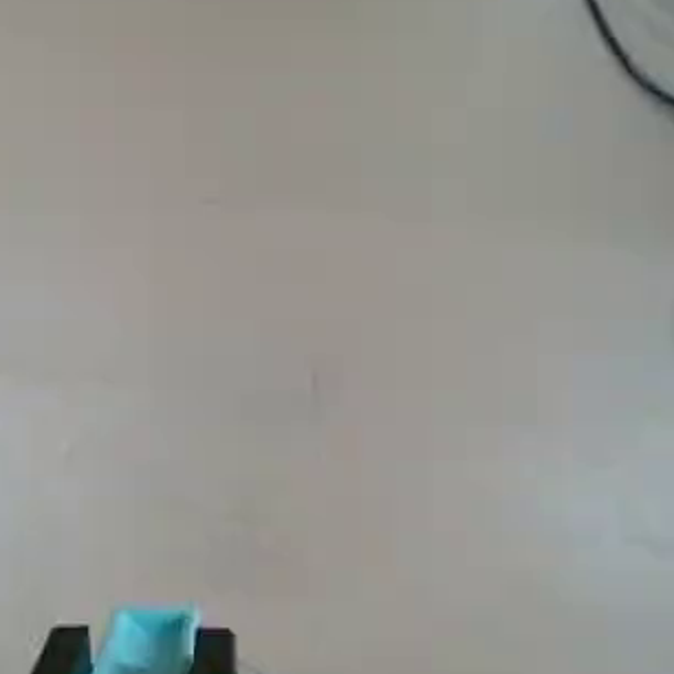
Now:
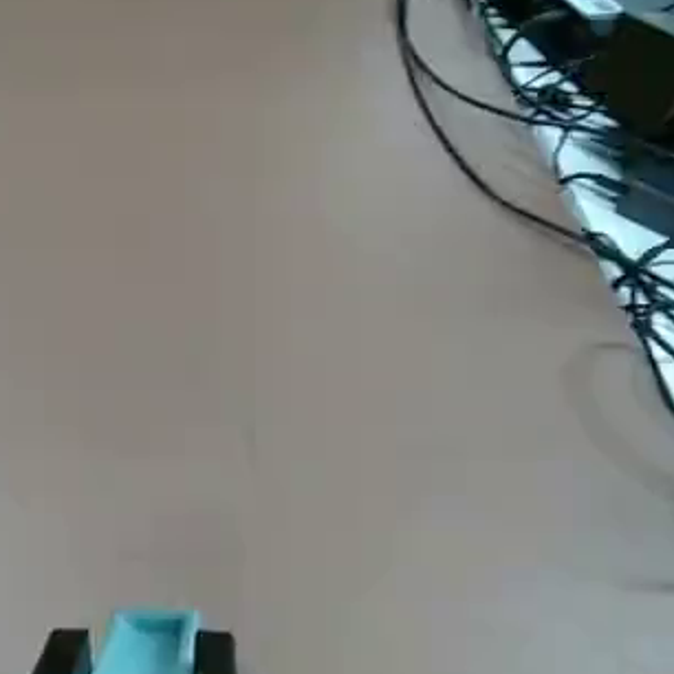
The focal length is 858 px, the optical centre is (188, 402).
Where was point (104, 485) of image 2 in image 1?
[165, 435]
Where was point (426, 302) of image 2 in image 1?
[533, 221]
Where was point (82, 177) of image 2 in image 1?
[163, 64]
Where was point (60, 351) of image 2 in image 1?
[128, 282]
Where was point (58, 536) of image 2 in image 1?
[116, 488]
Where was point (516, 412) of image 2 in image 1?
[614, 358]
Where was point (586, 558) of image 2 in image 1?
[661, 528]
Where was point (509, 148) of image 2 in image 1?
[669, 9]
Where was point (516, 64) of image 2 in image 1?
out of view
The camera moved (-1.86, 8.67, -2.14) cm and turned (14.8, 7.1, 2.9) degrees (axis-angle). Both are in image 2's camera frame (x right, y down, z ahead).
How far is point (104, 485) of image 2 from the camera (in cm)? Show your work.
Same point in image 1: (165, 435)
Lens distortion: small
Without the rotation = (165, 435) rotated by (-14.8, -7.1, -2.9) degrees = (61, 670)
Shift in y = 670 - 485 = 185 px
Pixels from centre = 670 - 402 = 268 px
Depth = (focal length · move down - pixels from centre · move ahead) / shift = (858 · 8.67 - 268 · (-2.14)) / 185 = (7438.86 - (-573.52)) / 185 = 8012.38 / 185 = 43.3 cm
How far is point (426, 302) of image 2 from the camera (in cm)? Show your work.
Same point in image 1: (533, 221)
Lens distortion: small
Without the rotation = (533, 221) rotated by (-14.8, -7.1, -2.9) degrees = (405, 435)
Shift in y = 435 - 302 = 133 px
Pixels from centre = 435 - 402 = 33 px
Depth = (focal length · move down - pixels from centre · move ahead) / shift = (858 · 8.67 - 33 · (-2.14)) / 133 = (7438.86 - (-70.62)) / 133 = 7509.48 / 133 = 56.5 cm
